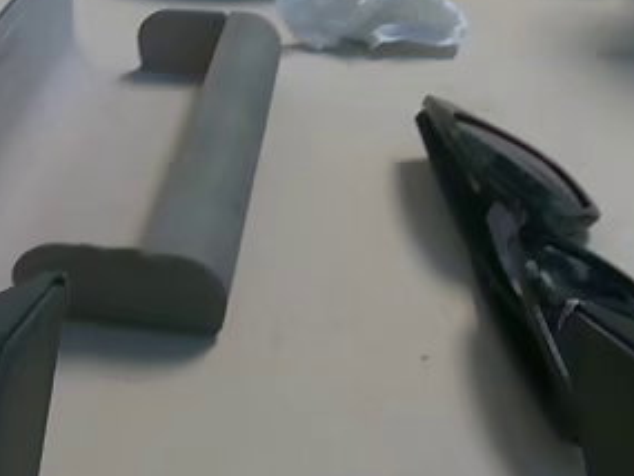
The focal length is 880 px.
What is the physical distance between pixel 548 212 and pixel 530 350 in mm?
52

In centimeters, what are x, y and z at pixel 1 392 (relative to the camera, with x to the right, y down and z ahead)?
(-3.4, 1.7, 9.1)

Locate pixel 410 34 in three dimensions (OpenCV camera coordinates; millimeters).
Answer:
(38, -85, 373)

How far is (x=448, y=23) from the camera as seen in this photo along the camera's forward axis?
1.221 feet

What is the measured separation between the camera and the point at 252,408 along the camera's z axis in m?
0.213

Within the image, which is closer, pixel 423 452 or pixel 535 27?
pixel 423 452

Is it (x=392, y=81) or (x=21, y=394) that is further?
(x=392, y=81)

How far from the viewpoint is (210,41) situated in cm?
33.5

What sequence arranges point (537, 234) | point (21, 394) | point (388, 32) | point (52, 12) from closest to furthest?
point (21, 394)
point (537, 234)
point (52, 12)
point (388, 32)

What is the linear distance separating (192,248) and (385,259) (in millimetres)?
66

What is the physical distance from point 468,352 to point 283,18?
0.191m

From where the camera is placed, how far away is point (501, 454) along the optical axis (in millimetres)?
208

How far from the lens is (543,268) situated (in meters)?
0.230

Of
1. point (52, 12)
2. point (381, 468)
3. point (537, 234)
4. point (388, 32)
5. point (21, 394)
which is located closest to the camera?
point (21, 394)

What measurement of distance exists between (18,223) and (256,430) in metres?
0.108

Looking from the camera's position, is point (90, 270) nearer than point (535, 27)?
Yes

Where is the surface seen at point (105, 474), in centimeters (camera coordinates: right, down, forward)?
(-4.8, 5.4, 19.4)

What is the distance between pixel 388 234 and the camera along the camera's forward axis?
0.897 feet

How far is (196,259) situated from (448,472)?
7.9 cm

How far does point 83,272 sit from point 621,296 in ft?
0.465

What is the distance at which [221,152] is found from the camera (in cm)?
26.0

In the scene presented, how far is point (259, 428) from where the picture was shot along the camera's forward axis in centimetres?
20.9

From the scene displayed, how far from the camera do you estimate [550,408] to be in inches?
8.47
